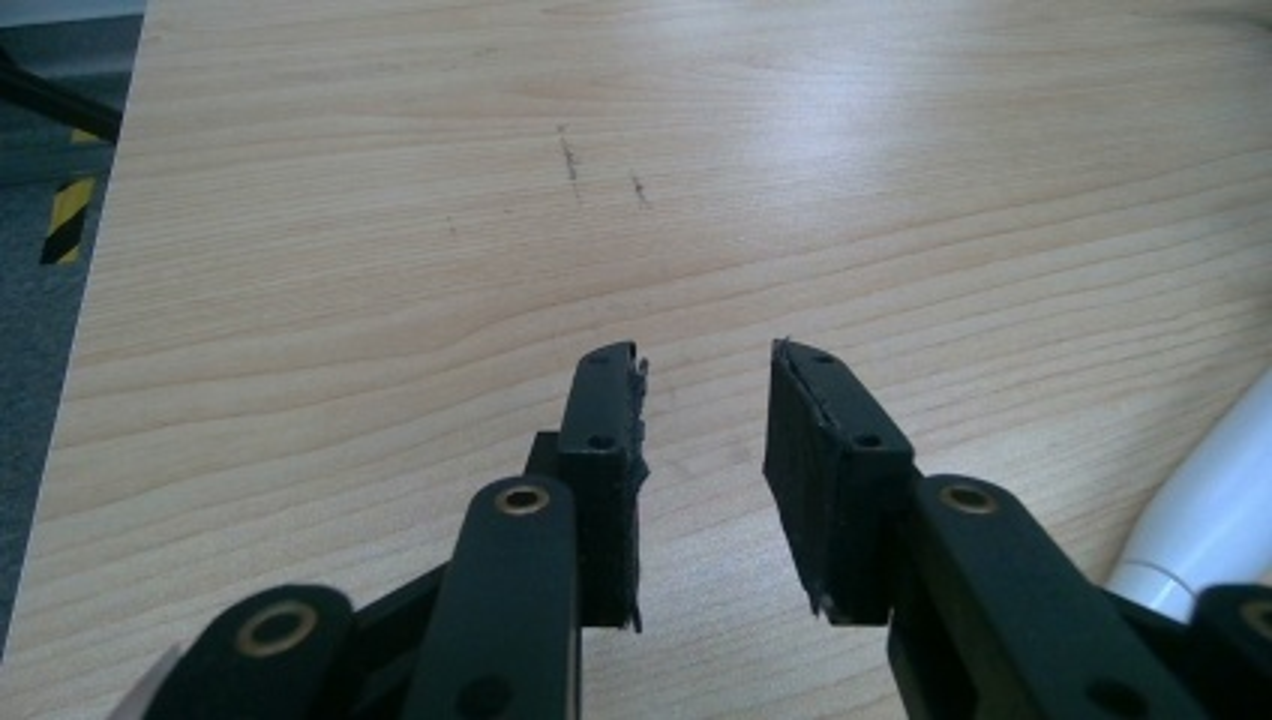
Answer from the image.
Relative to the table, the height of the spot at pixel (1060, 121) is 0.0 inches.
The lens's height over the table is 6.0 inches.
